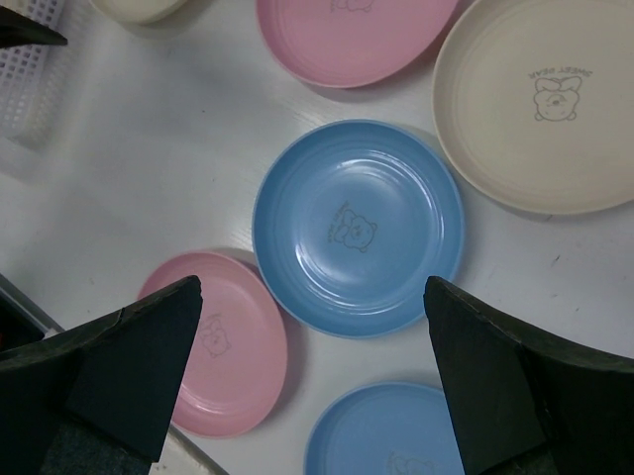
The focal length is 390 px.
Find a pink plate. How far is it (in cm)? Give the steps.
Position in the image: (232, 383)
Opposite edges: (196, 253), (243, 432)
Span in the image = √((243 − 196)² + (432 − 253)²) = 185 px
Physical span ≈ 19.2 cm
Depth = focal length × physical span / span in the image = 390 × 19.2 / 185 = 40.5 cm
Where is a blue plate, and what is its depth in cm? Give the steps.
Position in the image: (360, 218)
Opposite edges: (291, 314), (423, 142)
Span in the image = √((423 − 291)² + (314 − 142)²) = 217 px
Physical span ≈ 19.8 cm
Depth = focal length × physical span / span in the image = 390 × 19.8 / 217 = 35.6 cm
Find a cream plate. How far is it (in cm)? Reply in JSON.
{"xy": [533, 76], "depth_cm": 32.0}
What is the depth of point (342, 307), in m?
0.376
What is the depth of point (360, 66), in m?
0.367
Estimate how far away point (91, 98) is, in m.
0.491
